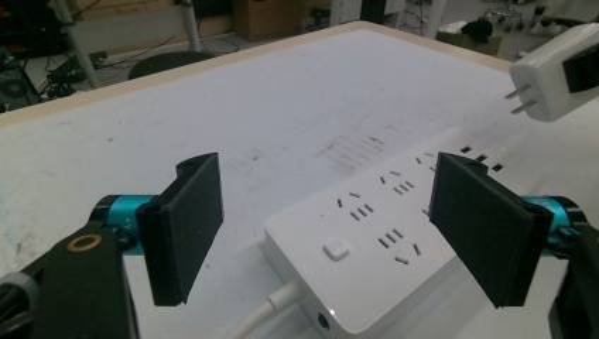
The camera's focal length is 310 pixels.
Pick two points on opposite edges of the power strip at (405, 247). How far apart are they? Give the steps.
True span: about 9.5 cm
Edges: (366, 169), (428, 293)
Span in pixels = sqrt((428 - 366)^2 + (293 - 169)^2) = 139 px
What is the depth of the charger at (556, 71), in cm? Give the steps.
True span: about 4.7 cm
Edges: (542, 46), (577, 106)
Span in pixels = sqrt((577 - 542)^2 + (106 - 46)^2) = 69 px
Distance = focal length * true span / span in pixels = 310 * 4.7 / 69 = 21.1 cm
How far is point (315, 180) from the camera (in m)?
0.270
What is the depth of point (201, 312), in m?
0.178
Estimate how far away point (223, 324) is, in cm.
17.4
